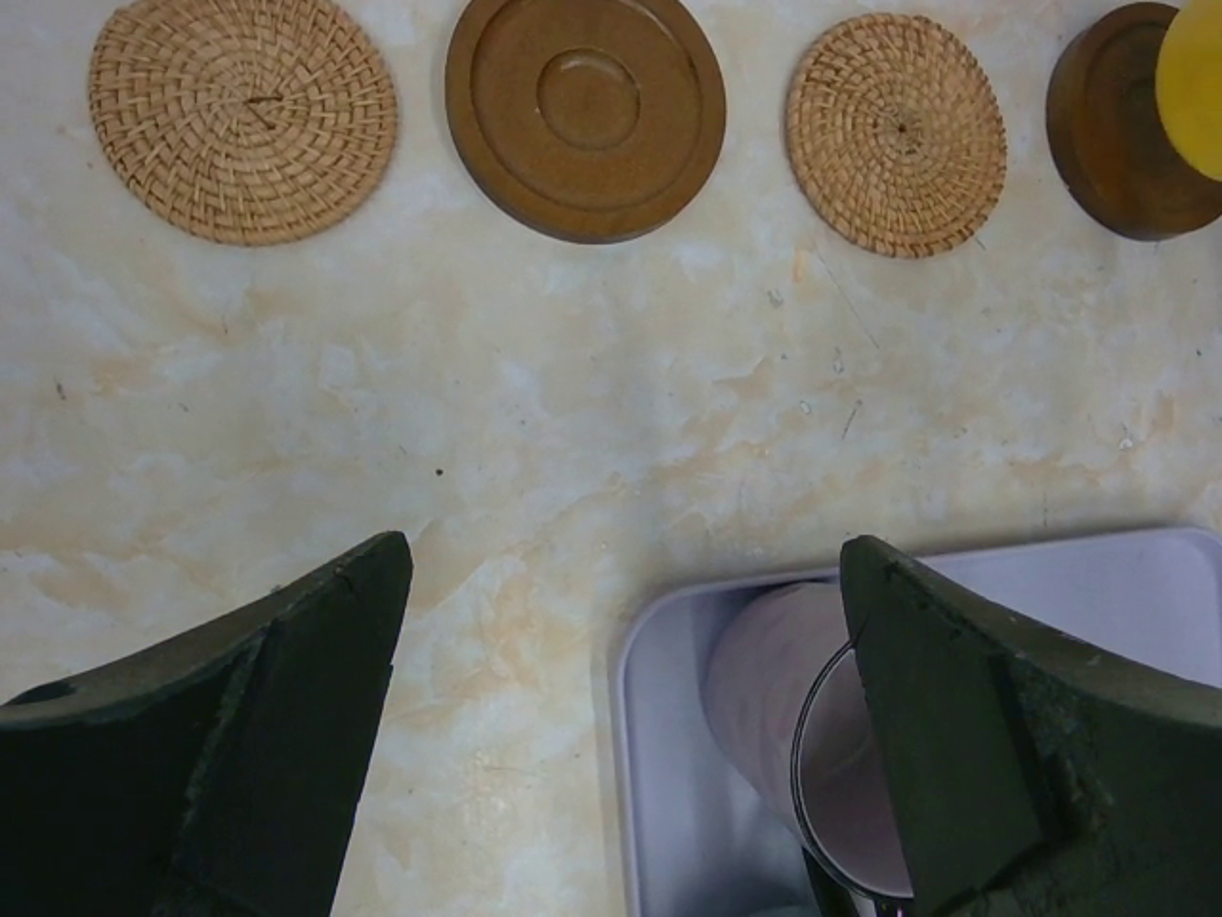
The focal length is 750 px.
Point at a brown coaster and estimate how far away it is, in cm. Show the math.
Pixel: (583, 104)
Endpoints: (449, 121), (724, 121)
Size in the image = 724 - 449 = 275 px
Actual size ≈ 10.7 cm
Depth = focal length * actual size / size in the image = 750 * 10.7 / 275 = 29.2 cm
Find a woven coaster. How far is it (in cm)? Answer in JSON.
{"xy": [892, 119], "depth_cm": 31.9}
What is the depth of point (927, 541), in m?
0.32
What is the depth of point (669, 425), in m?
0.30
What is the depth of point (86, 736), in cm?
6.2
